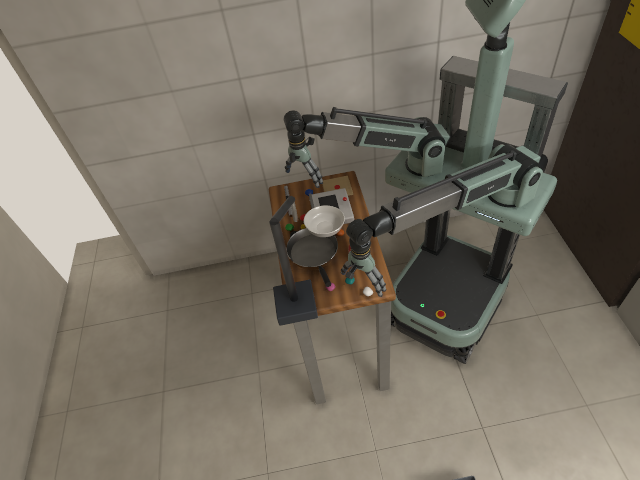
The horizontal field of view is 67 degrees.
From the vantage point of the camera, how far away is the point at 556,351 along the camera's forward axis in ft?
7.888

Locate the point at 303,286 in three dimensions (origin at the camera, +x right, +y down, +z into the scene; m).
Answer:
(-0.059, 0.166, 1.718)

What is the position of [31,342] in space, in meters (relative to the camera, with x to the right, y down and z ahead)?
(-1.520, 0.540, 2.530)

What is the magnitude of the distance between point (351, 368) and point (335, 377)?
9.4 centimetres

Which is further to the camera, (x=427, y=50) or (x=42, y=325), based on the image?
(x=42, y=325)

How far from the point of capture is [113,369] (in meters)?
2.596

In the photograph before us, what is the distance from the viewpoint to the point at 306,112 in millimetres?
2298

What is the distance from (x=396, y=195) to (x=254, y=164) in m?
0.870

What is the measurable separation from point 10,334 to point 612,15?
316.7 centimetres

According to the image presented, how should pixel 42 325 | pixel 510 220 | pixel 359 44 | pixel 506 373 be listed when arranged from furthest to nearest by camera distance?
pixel 42 325 > pixel 506 373 > pixel 359 44 > pixel 510 220

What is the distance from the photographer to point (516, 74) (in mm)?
1711

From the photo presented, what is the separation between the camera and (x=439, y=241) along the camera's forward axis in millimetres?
2495

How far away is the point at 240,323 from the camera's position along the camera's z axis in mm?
2701

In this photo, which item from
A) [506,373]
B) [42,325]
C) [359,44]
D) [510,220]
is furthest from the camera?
[42,325]

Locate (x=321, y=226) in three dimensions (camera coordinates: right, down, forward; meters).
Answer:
(0.006, -0.054, 1.904)

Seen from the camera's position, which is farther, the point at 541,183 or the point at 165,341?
the point at 165,341

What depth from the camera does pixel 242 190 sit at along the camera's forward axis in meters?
2.595

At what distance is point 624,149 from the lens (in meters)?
2.181

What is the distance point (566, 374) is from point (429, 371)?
65.0cm

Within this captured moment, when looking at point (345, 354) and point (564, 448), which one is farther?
point (345, 354)

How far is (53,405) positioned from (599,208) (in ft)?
9.809

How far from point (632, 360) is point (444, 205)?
5.127ft

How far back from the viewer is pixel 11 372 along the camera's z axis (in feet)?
7.627
